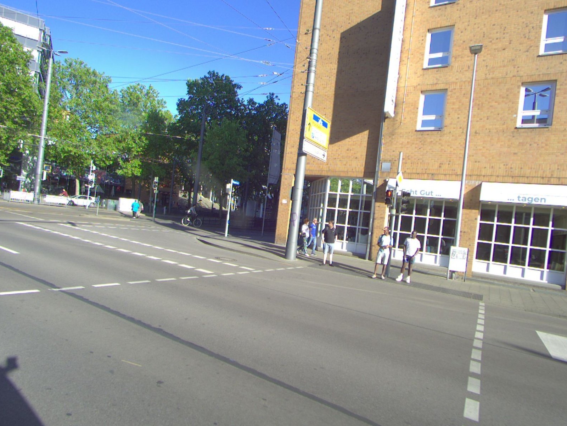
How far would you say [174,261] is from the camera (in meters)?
10.4

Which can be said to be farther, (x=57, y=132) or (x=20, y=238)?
(x=57, y=132)

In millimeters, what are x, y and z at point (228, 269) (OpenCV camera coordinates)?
(-1638, 1610, 10321)

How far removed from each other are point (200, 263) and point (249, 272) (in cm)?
168

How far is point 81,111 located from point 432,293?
5413 centimetres

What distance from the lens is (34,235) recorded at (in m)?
11.9

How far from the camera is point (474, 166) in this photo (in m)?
14.9

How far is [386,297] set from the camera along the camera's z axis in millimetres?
9004

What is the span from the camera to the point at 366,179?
17606 mm

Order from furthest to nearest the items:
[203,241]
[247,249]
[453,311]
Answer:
1. [203,241]
2. [247,249]
3. [453,311]

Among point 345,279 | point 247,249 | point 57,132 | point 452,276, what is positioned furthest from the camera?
point 57,132

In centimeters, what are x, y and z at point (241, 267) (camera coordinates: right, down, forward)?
(-132, 166, 1111)

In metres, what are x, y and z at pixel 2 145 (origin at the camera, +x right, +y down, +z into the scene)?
(-36.03, -8.32, 45.03)

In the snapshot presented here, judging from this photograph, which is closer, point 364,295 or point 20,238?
point 364,295

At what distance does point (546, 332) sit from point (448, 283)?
17.5ft

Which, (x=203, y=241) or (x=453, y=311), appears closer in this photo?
(x=453, y=311)

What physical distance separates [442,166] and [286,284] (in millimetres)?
10271

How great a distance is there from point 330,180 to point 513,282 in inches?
367

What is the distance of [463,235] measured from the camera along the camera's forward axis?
14.9 metres

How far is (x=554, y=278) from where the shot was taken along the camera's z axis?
532 inches

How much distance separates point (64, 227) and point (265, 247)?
30.4 ft

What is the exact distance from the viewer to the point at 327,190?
61.1ft

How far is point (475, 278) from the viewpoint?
47.9ft
